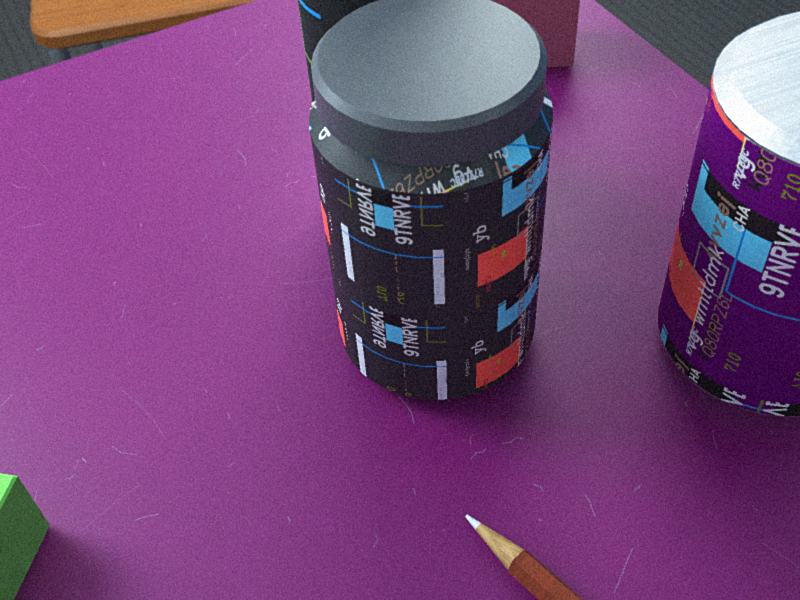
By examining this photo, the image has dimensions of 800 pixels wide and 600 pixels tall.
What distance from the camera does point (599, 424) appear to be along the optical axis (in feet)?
1.045

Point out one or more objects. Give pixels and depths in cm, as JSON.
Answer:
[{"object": "jar", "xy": [433, 189], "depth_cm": 25.2}]

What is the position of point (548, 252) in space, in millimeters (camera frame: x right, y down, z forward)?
(57, -18, 372)

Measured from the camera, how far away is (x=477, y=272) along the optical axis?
0.278 metres

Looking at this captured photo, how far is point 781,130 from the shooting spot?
0.802 ft

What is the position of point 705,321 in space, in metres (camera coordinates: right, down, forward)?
(0.096, 0.007, 0.301)

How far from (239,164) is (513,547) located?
214 mm

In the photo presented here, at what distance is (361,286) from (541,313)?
88mm

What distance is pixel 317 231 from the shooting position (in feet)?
1.266

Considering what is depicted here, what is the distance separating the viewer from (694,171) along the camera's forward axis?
0.286 meters

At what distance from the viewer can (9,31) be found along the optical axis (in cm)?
223.5

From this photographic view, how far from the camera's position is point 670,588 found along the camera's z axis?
0.280 m

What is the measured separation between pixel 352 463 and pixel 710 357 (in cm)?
12.0

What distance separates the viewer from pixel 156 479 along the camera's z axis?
1.027ft

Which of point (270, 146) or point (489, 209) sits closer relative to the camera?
point (489, 209)

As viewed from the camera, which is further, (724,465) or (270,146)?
(270,146)

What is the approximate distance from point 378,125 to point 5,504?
0.153 m

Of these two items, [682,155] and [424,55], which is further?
[682,155]
